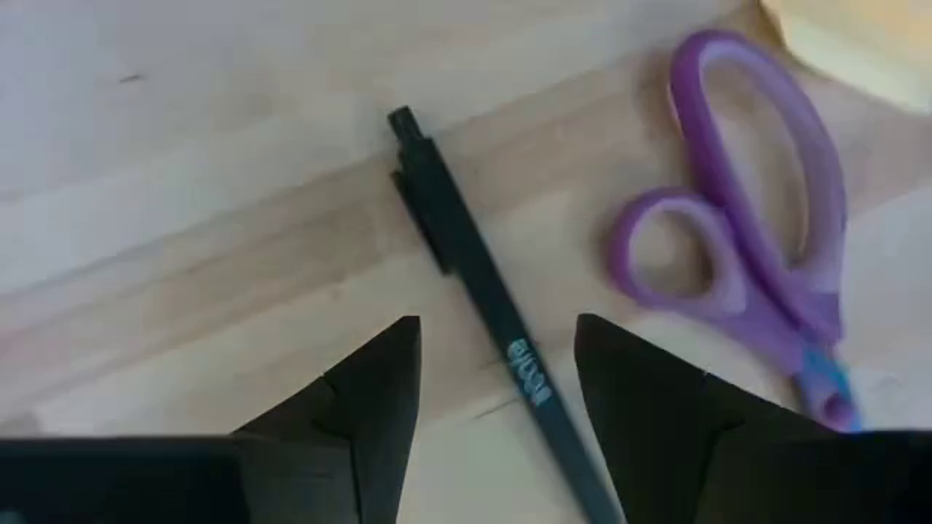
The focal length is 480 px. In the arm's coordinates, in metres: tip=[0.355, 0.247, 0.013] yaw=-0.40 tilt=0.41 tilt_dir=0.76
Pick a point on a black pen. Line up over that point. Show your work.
Black pen: pixel (469, 277)
Where the gripper would land: (490, 332)
Error right in the picture ≈ -0.006 m
Error up in the picture ≈ 0.015 m
Picture right, in the arm's axes = (cos(yaw), sin(yaw)) = (cos(-0.40), sin(-0.40)) = (0.921, -0.389)
Picture up, in the arm's axes = (-sin(yaw), cos(yaw)) = (0.389, 0.921)
Move = error right * picture right + error up * picture up = -0.006 * (0.921, -0.389) + 0.015 * (0.389, 0.921) = (0.000, 0.016) m
New position = tip + move = (0.355, 0.247) + (0.000, 0.016) = (0.355, 0.263) m
Length of the move = sqrt(0.000^2 + 0.016^2) = 0.016 m
Lined up already (within 0.02 m)? 0.016 < 0.02, so yes
